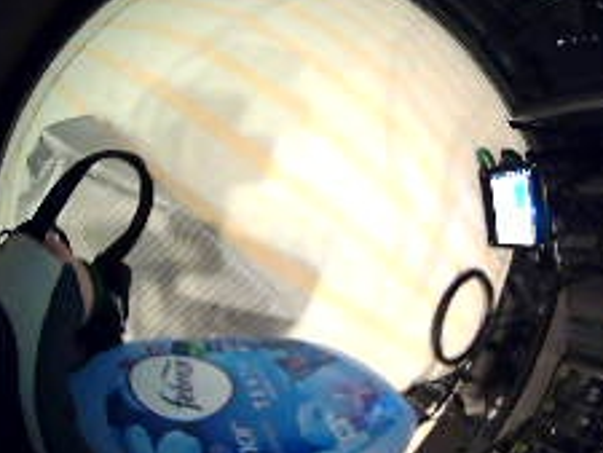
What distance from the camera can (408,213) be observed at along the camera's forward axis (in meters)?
0.222

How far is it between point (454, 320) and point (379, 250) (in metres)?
0.185

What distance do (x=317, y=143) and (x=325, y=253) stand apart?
10.3cm

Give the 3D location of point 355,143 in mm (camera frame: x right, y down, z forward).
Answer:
(52, -84, 207)

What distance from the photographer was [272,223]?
0.608 ft

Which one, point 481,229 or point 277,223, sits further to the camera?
point 481,229

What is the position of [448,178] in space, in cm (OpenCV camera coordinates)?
(19.1, -6.9, 24.2)

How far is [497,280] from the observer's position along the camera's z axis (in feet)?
0.916

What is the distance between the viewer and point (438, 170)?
9.33 inches

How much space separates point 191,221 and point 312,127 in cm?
13.7

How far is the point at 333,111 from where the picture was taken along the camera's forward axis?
0.206 meters

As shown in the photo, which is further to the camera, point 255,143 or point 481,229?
point 481,229

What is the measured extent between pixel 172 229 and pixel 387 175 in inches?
8.18

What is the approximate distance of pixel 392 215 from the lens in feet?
0.707

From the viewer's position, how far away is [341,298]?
7.69 inches

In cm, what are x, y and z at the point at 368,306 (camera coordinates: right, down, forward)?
(6.6, 8.0, 20.3)

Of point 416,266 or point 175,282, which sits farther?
point 416,266

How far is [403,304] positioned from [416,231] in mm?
84

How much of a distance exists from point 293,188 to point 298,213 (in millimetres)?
22

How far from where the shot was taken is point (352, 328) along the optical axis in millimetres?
202

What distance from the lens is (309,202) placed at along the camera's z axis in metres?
0.193
